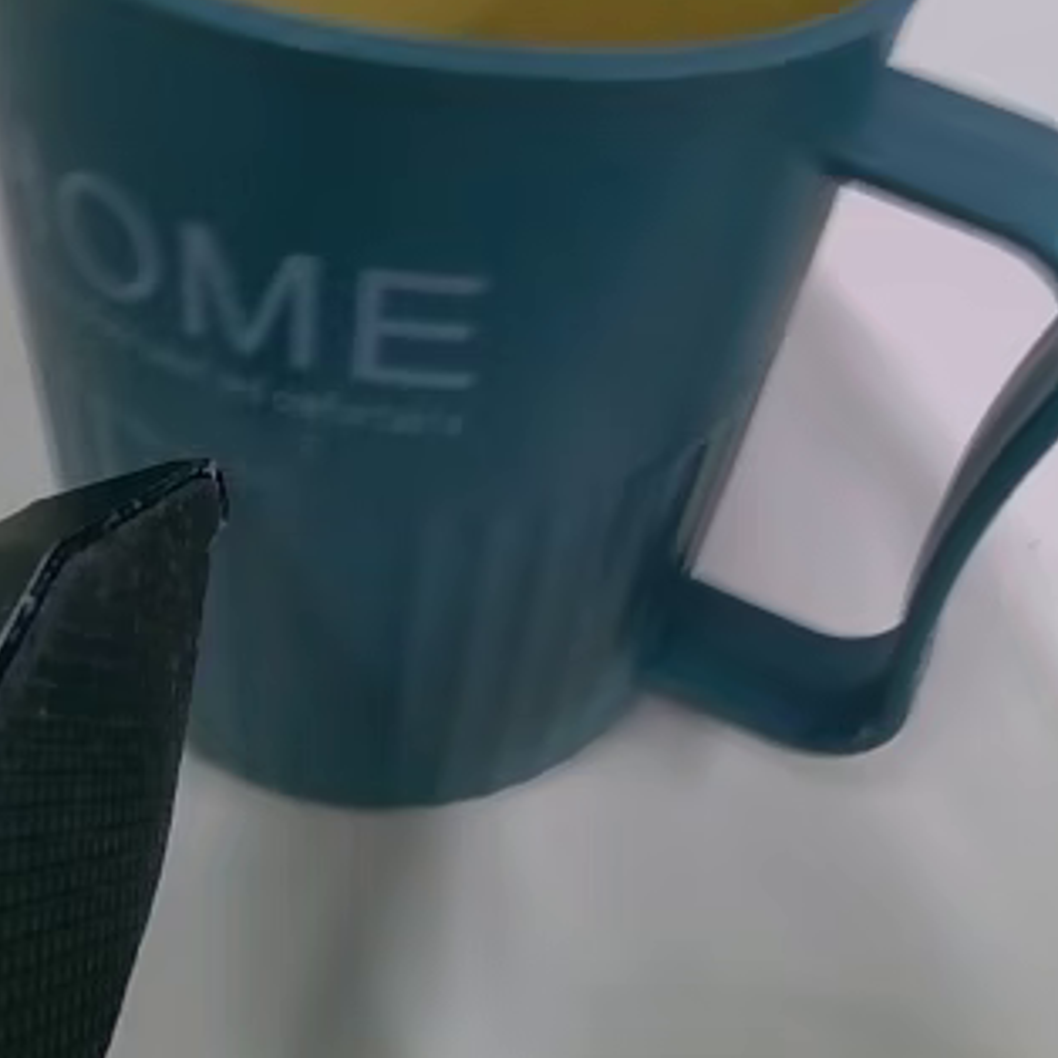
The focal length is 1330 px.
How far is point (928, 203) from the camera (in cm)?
10.4
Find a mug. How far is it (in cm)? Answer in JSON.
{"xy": [362, 55], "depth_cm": 8.1}
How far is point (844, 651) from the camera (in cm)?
14.5
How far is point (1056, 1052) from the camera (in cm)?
13.4
